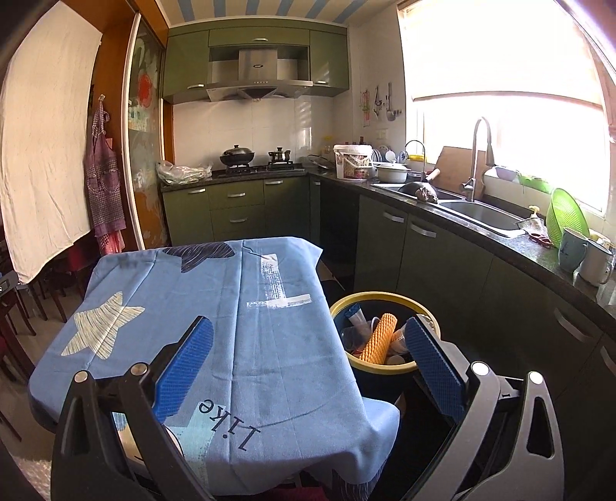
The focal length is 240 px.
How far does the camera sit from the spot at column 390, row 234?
About 98.5 centimetres
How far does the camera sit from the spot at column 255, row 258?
About 57.6 centimetres
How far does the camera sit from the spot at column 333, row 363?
About 29.5 centimetres
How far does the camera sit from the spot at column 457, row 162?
About 107.0 centimetres
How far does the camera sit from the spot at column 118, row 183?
About 105.7 centimetres
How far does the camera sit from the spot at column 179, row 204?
About 175.5 centimetres
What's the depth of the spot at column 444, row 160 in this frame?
About 115.9 centimetres
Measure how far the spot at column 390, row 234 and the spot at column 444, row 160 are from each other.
About 68.1 centimetres
